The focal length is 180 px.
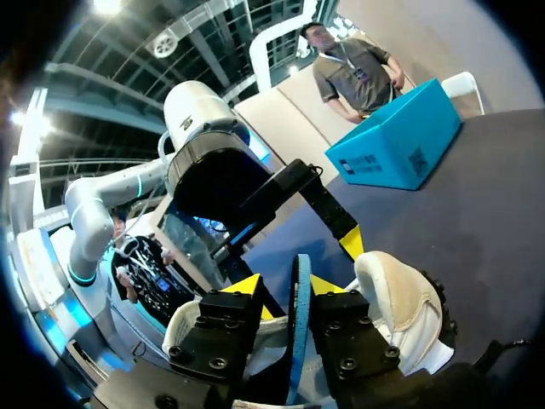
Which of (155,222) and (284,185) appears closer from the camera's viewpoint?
(284,185)

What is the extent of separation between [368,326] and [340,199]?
0.514 meters

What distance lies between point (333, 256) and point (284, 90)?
225.5 centimetres

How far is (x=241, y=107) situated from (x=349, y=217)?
6.676 ft

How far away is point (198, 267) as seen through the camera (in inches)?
92.18

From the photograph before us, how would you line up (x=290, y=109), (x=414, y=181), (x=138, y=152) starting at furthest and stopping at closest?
(x=138, y=152) > (x=290, y=109) > (x=414, y=181)

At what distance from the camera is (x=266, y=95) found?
6.076 feet

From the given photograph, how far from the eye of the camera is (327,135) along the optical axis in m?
2.054

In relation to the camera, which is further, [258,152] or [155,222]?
[155,222]

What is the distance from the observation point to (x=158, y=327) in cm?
147.4

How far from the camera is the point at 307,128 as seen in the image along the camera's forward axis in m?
1.993

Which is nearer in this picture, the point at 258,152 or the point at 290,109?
the point at 258,152

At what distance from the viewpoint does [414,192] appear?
0.909 ft

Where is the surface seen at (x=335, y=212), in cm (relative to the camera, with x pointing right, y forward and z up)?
(4.1, 14.1, -0.2)

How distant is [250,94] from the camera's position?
15.946ft

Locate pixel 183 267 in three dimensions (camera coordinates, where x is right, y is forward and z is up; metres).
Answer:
(-1.525, 2.293, -0.879)

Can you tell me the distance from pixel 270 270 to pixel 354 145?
0.405 metres

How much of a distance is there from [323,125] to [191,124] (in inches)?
85.41

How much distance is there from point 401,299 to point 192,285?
2.856 metres

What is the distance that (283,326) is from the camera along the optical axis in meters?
0.117

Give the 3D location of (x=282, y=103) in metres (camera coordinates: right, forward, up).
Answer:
(-0.030, 1.913, 1.290)

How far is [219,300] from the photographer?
0.078 m

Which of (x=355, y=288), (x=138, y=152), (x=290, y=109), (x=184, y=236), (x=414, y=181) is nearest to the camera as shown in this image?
(x=355, y=288)
